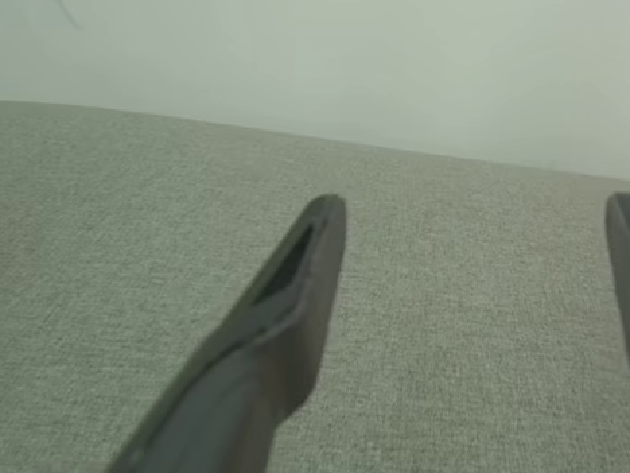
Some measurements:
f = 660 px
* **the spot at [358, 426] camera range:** 235 mm.
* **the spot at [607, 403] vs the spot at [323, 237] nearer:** The spot at [323, 237].
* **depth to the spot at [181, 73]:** 595 mm.
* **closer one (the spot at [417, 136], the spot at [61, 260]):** The spot at [61, 260].
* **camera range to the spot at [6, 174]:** 377 mm.
